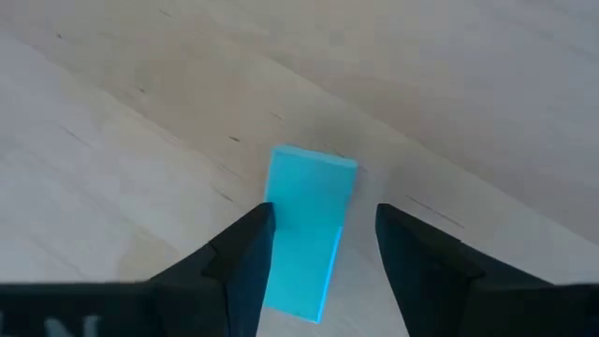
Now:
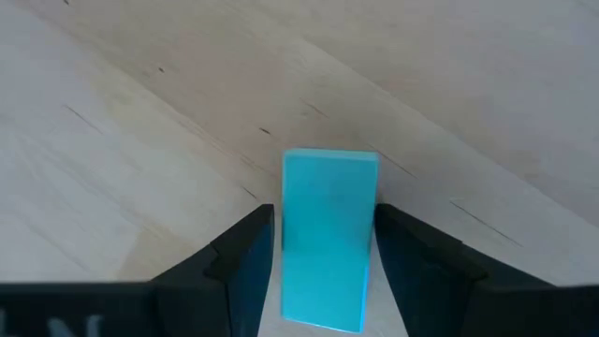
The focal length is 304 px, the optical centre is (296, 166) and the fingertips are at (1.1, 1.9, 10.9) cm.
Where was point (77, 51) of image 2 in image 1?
[71, 79]
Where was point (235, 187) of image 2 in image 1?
[213, 193]
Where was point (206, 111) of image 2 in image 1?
[185, 126]
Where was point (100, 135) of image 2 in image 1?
[92, 151]
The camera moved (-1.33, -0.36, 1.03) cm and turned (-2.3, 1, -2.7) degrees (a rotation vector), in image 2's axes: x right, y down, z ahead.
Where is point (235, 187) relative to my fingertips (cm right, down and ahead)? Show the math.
In image 1: (213, 193)
Lens distortion: small
Corrected for the turn = (213, 193) rotated by (2.3, -1, 2.7) degrees = (207, 177)
Disparity in x = 207 - 235 = -28 px
Pixels from centre = 207 - 296 = -89 px
Depth = (focal length × move right - pixels from centre × move ahead) / disparity = (304 × (-1.33) - (-89) × 1.03) / (-28) = (-404.32 - (-91.67)) / (-28) = -312.65 / (-28) = 11.2 cm
Right of the camera = (x - centre x) × depth / focal length = (235 - 296) × 11.2 / 304 = -2.2 cm
Down from the camera = (y - centre y) × depth / focal length = (187 - 166) × 11.2 / 304 = 0.8 cm
From the fingertips = (right, down, depth) - fingertips = (-2.2, 0.8, 11.2) - (1.1, 1.9, 10.9) = (-3.3, -1.1, 0.3) cm
Is that point where the fingertips would close? maybe
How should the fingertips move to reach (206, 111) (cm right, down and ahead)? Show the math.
In image 1: (185, 126)
Lens distortion: small
Corrected for the turn = (185, 126) rotated by (2.3, -1, 2.7) degrees = (181, 108)
Disparity in x = 181 - 206 = -25 px
Pixels from centre = 181 - 296 = -115 px
Depth = (focal length × move right - pixels from centre × move ahead) / disparity = (304 × (-1.33) - (-115) × 1.03) / (-25) = (-404.32 - (-118.45)) / (-25) = -285.87 / (-25) = 11.4 cm
Right of the camera = (x - centre x) × depth / focal length = (206 - 296) × 11.4 / 304 = -3.4 cm
Down from the camera = (y - centre y) × depth / focal length = (111 - 166) × 11.4 / 304 = -2.1 cm
From the fingertips = (right, down, depth) - fingertips = (-3.4, -2.1, 11.4) - (1.1, 1.9, 10.9) = (-4.5, -4.0, 0.5) cm
Is that point where the fingertips would close? no
